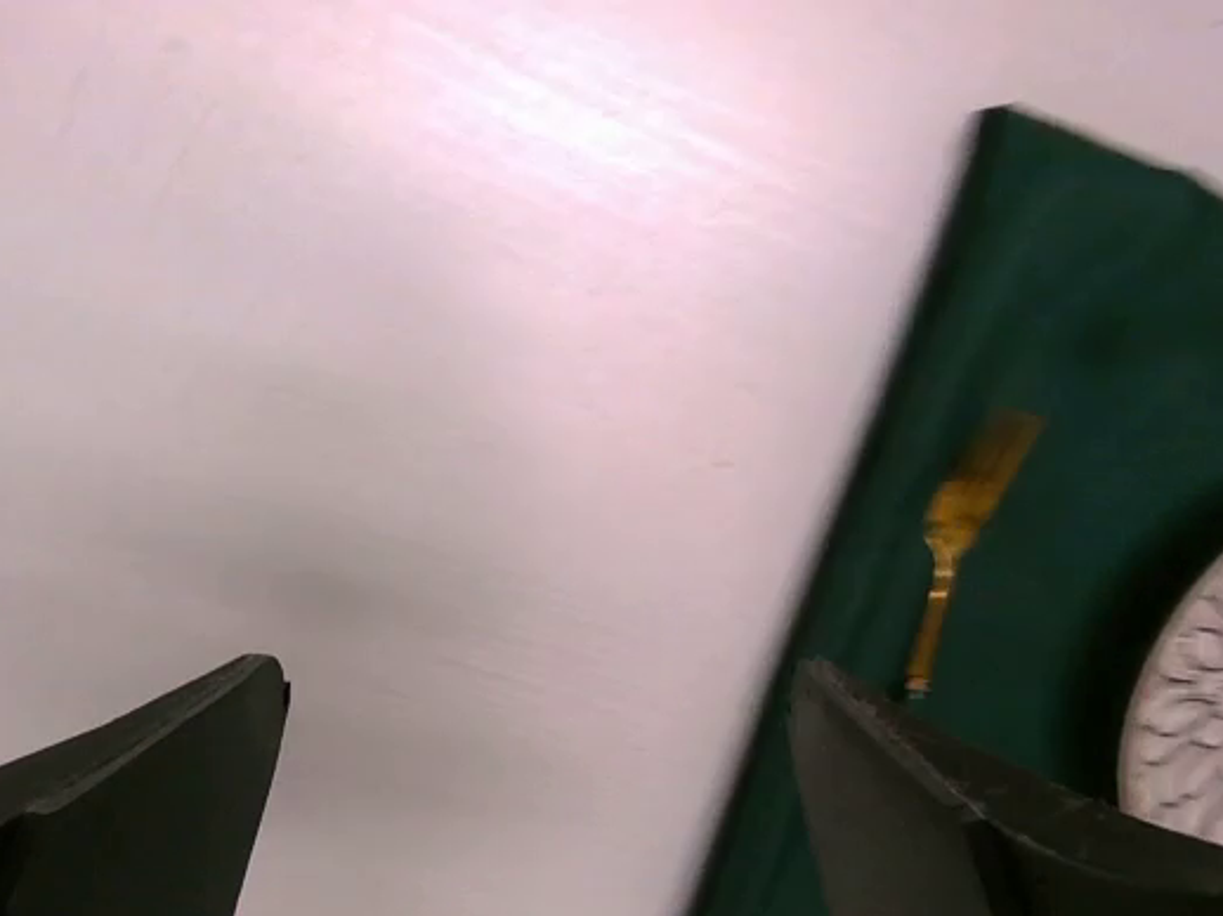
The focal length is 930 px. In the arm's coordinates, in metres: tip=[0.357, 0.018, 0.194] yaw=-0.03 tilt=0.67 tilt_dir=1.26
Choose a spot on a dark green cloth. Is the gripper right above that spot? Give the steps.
Dark green cloth: pixel (1110, 301)
Where the gripper would land: (444, 500)
Error right in the picture ≈ 0.248 m
Error up in the picture ≈ 0.069 m
Picture right, in the arm's axes = (cos(yaw), sin(yaw)) = (cos(-0.03), sin(-0.03)) = (1.000, -0.030)
Picture up, in the arm's axes = (-sin(yaw), cos(yaw)) = (0.030, 1.000)
Move = error right * picture right + error up * picture up = 0.248 * (1.000, -0.030) + 0.069 * (0.030, 1.000) = (0.250, 0.062) m
Target = tip + move = (0.357, 0.018) + (0.250, 0.062) = (0.607, 0.080) m
Length of the move = sqrt(0.250^2 + 0.062^2) = 0.258 m
Lined up (within 0.02 m)? 0.258 >= 0.02, so no
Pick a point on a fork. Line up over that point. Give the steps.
Fork: pixel (964, 506)
Where the gripper would land: (444, 500)
Error right in the picture ≈ 0.190 m
Error up in the picture ≈ -0.005 m
Picture right, in the arm's axes = (cos(yaw), sin(yaw)) = (cos(-0.03), sin(-0.03)) = (1.000, -0.030)
Picture up, in the arm's axes = (-sin(yaw), cos(yaw)) = (0.030, 1.000)
Move = error right * picture right + error up * picture up = 0.190 * (1.000, -0.030) + (-0.005) * (0.030, 1.000) = (0.190, -0.011) m
Target = tip + move = (0.357, 0.018) + (0.190, -0.011) = (0.547, 0.007) m
Length of the move = sqrt(0.190^2 + (-0.011)^2) = 0.190 m
Already lined up (within 0.02 m)? 0.190 >= 0.02, so no
